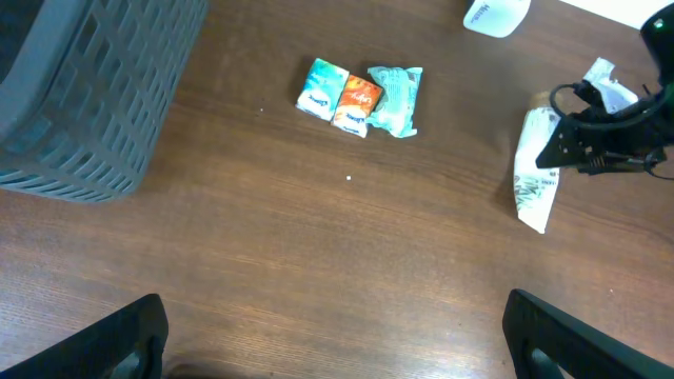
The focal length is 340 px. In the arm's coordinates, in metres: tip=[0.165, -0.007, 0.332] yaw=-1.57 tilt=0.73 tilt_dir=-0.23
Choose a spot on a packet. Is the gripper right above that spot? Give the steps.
Packet: at (361, 94)
Spot straight below the gripper: (279, 284)
Gap right in the image ≈ 0.095 m
Gap up in the image ≈ 0.253 m
Image right, in the arm's axes = (cos(yaw), sin(yaw)) = (cos(-1.57), sin(-1.57)) = (0.001, -1.000)
Image up, in the arm's axes = (-sin(yaw), cos(yaw)) = (1.000, 0.001)
Move = gap right × image right + gap up × image up = 0.095 × (0.001, -1.000) + 0.253 × (1.000, 0.001) = (0.253, -0.095) m
Goal = tip + move = (0.165, -0.007) + (0.253, -0.095) = (0.418, -0.102) m
Distance to move = √(0.253² + (-0.095)²) = 0.270 m
Lined up (within 0.02 m)? 0.270 ≥ 0.02, so no
